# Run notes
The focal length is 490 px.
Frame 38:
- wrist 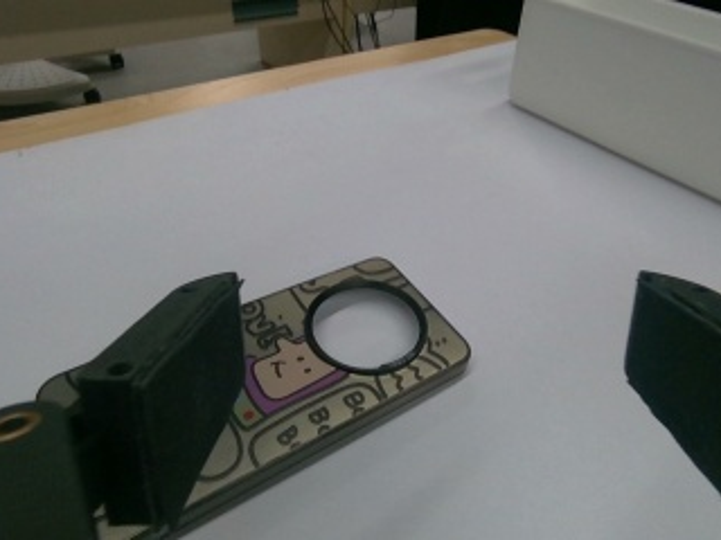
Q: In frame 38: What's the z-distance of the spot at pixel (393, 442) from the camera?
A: 19.4 cm
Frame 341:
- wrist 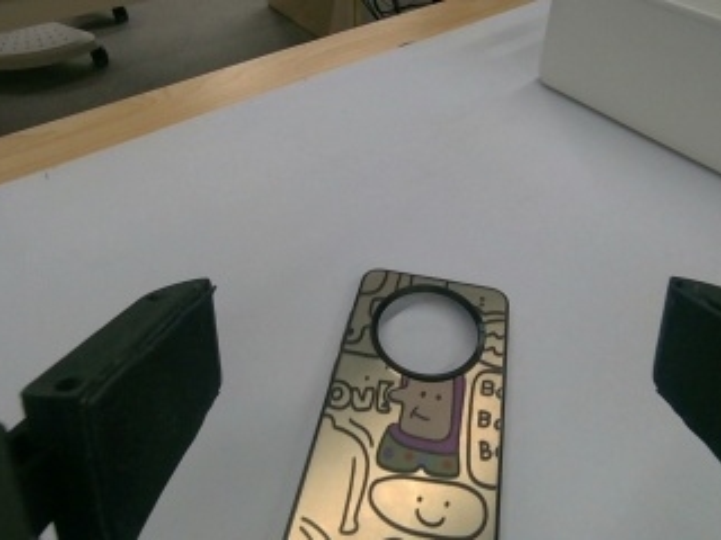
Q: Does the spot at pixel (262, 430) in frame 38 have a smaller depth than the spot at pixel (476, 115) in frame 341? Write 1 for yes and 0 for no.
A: 1
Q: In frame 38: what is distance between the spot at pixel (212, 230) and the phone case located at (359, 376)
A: 13.8 cm
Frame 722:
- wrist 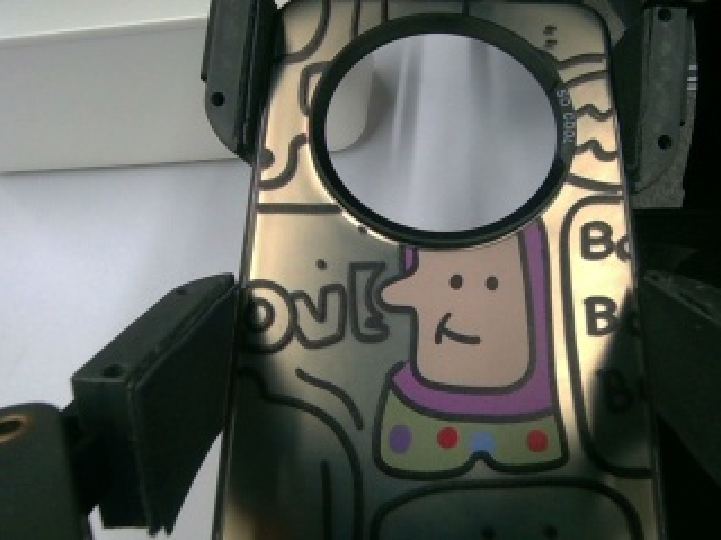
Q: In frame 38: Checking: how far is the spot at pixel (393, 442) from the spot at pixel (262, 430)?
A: 5.1 cm
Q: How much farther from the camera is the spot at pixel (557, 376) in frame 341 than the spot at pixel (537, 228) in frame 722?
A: 14.5 cm
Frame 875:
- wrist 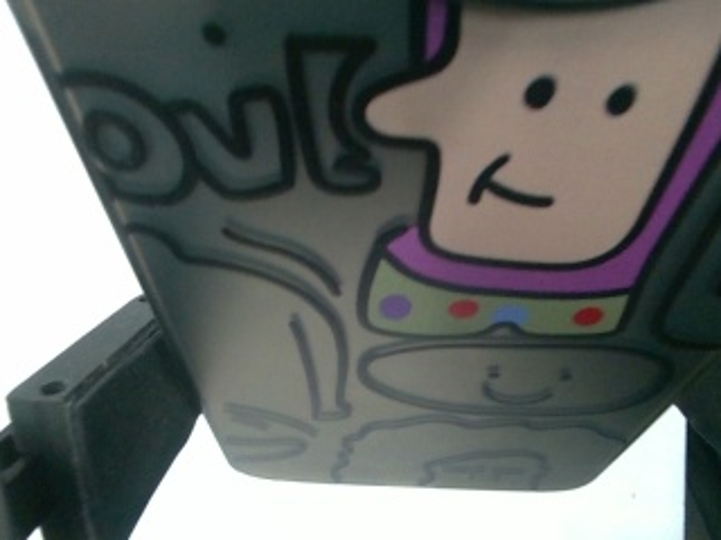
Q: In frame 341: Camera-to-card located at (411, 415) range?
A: 21.1 cm
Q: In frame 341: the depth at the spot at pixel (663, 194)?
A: 32.0 cm
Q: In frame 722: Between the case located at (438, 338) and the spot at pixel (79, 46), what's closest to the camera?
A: The case located at (438, 338)
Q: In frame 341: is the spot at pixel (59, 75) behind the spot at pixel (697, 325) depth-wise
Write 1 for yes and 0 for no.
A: 1
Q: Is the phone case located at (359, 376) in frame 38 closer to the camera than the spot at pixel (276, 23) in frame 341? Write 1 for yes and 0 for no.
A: 1
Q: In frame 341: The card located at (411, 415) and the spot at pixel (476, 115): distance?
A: 26.3 cm
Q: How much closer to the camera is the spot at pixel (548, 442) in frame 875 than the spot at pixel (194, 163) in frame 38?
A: 26.3 cm
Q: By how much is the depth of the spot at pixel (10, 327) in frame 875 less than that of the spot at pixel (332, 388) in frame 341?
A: 5.5 cm
